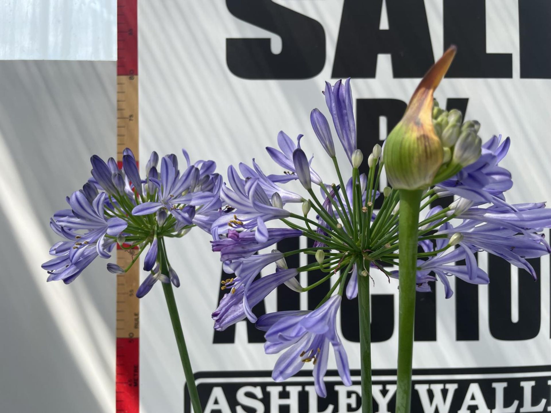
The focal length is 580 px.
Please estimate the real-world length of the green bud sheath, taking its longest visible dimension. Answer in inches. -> 3.3in
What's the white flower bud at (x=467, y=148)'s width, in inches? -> 0.6in
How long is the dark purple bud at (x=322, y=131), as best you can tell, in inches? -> 1.8in
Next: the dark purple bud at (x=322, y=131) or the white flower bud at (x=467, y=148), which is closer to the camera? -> the white flower bud
